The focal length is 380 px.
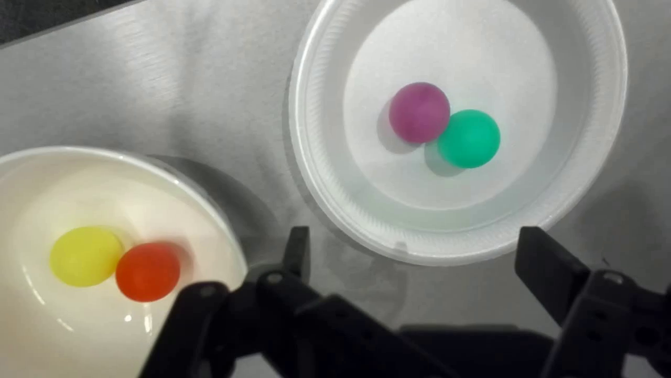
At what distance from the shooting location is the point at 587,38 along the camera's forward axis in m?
0.266

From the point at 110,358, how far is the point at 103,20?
224mm

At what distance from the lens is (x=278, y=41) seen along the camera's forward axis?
0.255 metres

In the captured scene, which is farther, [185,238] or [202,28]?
[185,238]

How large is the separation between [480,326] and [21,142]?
378mm

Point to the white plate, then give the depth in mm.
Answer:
(498, 67), 272 mm

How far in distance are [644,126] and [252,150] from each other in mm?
296

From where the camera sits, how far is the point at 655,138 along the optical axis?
0.976 ft

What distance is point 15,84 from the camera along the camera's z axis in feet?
0.816

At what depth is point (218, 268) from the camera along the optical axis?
0.899 ft

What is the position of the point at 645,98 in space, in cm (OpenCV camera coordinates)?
(23.0, -6.8, 28.8)

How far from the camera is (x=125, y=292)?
24.5 centimetres

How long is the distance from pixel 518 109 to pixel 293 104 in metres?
0.164

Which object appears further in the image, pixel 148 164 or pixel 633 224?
pixel 633 224

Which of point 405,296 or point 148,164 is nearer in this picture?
point 148,164

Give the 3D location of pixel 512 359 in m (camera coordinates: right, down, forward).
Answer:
(0.039, 0.038, 0.086)

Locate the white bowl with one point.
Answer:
[63,326]

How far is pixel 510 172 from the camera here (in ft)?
0.967

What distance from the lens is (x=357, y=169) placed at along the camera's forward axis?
282mm
